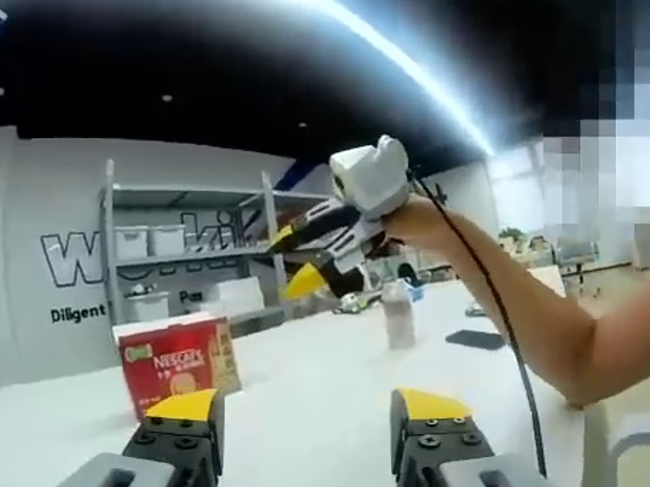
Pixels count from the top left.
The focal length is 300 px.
Give me the range from the camera to the small bottle-like container at (400, 319). Give it in m. Use a full sentence.
=> The camera sees the small bottle-like container at (400, 319) at a depth of 0.72 m.
How much distance lies between the white desk at (299, 366) and the red coffee box at (174, 362), point to point (m)? Use a full sentence.
=> A string stretched from the white desk at (299, 366) to the red coffee box at (174, 362) would measure 0.33 m.
Tell me the distance from the viewpoint to the red coffee box at (174, 362). Give it in m. Use a full sentence.
=> The z-distance from the camera to the red coffee box at (174, 362) is 0.49 m.
What's the camera depth reading for the white desk at (299, 366) (m)? Use a full sentence.
=> The white desk at (299, 366) sits 0.71 m from the camera.
What distance is point (541, 80) from the camera at (m)? Use a full sentence.
=> Relative to the camera, point (541, 80) sits at a depth of 2.58 m.
Ranking point (157, 415) and point (545, 261) by distance from the camera, which comes out farther? Use a full sentence.
=> In terms of distance to the camera, between point (157, 415) and point (545, 261) the larger belongs to point (545, 261).
